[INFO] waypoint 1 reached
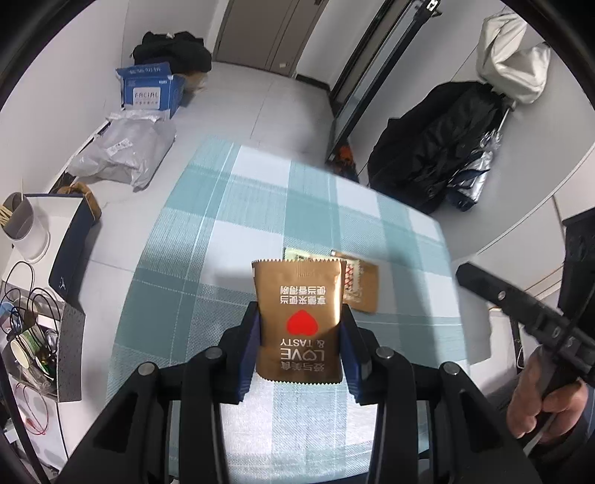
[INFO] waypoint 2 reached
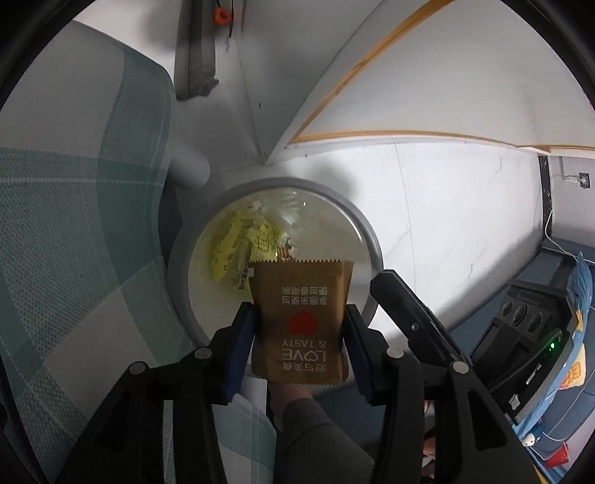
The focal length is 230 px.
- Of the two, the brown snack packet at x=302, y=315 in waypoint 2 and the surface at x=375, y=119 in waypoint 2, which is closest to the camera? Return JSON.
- {"estimate": "brown snack packet at x=302, y=315 in waypoint 2"}
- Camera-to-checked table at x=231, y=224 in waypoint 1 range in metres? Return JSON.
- {"estimate_m": 0.229}
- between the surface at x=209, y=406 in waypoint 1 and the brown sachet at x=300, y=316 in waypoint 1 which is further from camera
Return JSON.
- {"estimate": "brown sachet at x=300, y=316 in waypoint 1"}
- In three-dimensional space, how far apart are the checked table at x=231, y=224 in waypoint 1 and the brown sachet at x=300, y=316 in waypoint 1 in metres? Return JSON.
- {"estimate_m": 0.154}
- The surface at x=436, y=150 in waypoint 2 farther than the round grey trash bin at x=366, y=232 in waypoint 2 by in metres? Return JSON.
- {"estimate_m": 0.216}
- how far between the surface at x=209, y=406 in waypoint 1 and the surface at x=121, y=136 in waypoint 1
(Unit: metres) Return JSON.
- {"estimate_m": 0.952}
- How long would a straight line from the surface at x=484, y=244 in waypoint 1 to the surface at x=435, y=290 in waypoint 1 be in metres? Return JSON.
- {"estimate_m": 0.250}
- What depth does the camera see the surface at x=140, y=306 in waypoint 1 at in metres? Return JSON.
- {"estimate_m": 0.157}
